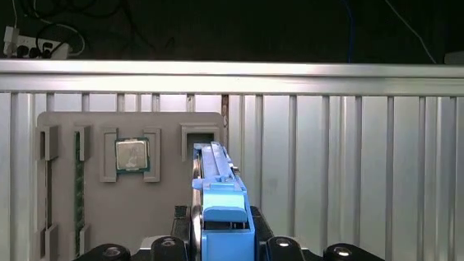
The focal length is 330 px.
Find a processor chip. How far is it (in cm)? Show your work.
Location: (132, 151)
Edges: (131, 138), (132, 171)
Apparent size = √((132 - 131)² + (171 - 138)²) = 33 px
Physical size ≈ 3.6 cm
Depth = focal length × physical size / apparent size = 330 × 3.6 / 33 = 36.0 cm
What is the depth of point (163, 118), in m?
0.36
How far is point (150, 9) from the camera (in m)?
1.18
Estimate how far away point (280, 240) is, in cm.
11.2
